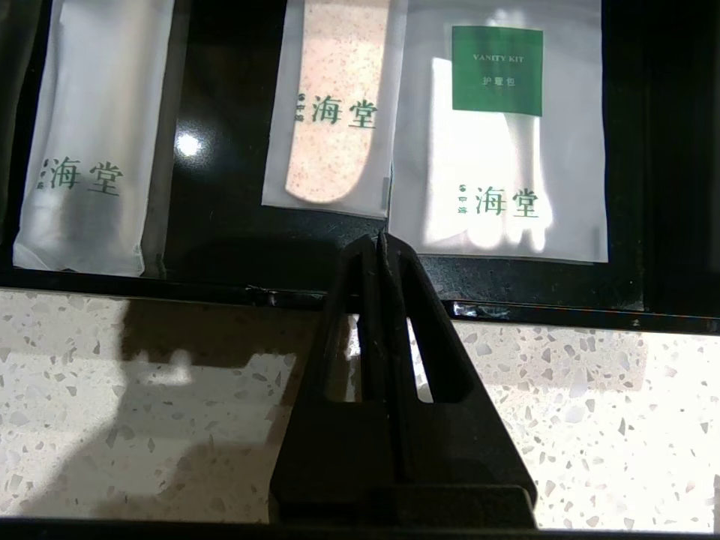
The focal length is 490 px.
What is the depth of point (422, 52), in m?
0.174
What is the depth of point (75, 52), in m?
0.154
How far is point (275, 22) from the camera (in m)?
0.178
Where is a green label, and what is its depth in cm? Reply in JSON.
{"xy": [496, 51], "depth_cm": 17.3}
